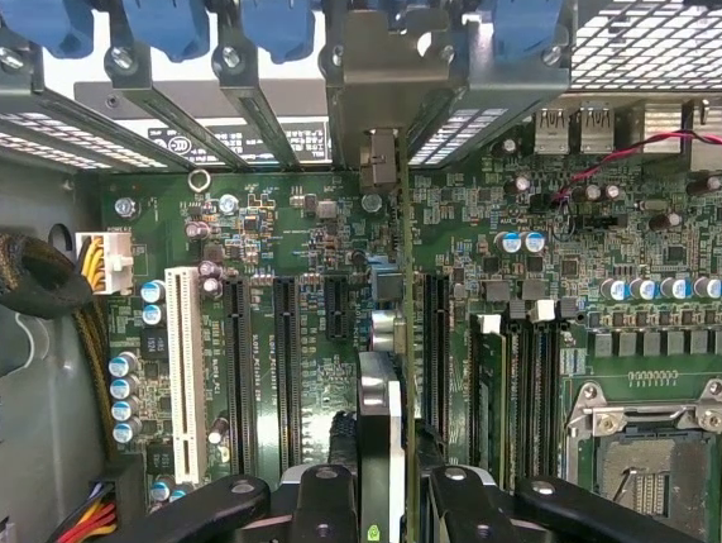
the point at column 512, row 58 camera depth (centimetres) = 9.4
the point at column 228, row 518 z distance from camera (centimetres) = 8.6
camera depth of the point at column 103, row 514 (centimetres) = 17.9
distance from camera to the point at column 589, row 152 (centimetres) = 19.3
